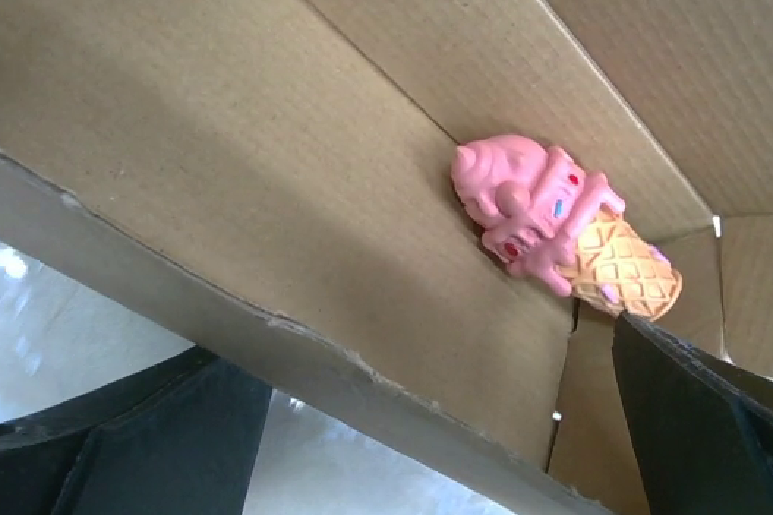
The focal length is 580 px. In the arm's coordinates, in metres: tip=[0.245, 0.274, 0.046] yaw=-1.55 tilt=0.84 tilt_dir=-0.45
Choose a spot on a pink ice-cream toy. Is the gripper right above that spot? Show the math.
Pink ice-cream toy: at (549, 215)
Going straight down, the gripper lands at: (421, 314)
Offset right in the picture ≈ 0.029 m
Offset up in the picture ≈ 0.028 m
Picture right, in the arm's axes = (cos(yaw), sin(yaw)) = (cos(-1.55), sin(-1.55)) = (0.021, -1.000)
Picture up, in the arm's axes = (-sin(yaw), cos(yaw)) = (1.000, 0.021)
Move = offset right * picture right + offset up * picture up = 0.029 * (0.021, -1.000) + 0.028 * (1.000, 0.021) = (0.029, -0.028) m
New position = tip + move = (0.245, 0.274) + (0.029, -0.028) = (0.274, 0.246) m
Length of the move = sqrt(0.029^2 + (-0.028)^2) = 0.040 m
Lined up (within 0.02 m)? 0.040 >= 0.02, so no
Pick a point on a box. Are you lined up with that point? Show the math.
Box: at (227, 91)
Going straight down, the gripper lands at: (421, 314)
Offset right in the picture ≈ -0.047 m
Offset up in the picture ≈ 0.059 m
Picture right, in the arm's axes = (cos(yaw), sin(yaw)) = (cos(-1.55), sin(-1.55)) = (0.021, -1.000)
Picture up, in the arm's axes = (-sin(yaw), cos(yaw)) = (1.000, 0.021)
Move = offset right * picture right + offset up * picture up = -0.047 * (0.021, -1.000) + 0.059 * (1.000, 0.021) = (0.058, 0.048) m
New position = tip + move = (0.245, 0.274) + (0.058, 0.048) = (0.303, 0.322) m
Length of the move = sqrt(0.058^2 + 0.048^2) = 0.075 m
Lined up (within 0.02 m)? 0.075 >= 0.02, so no
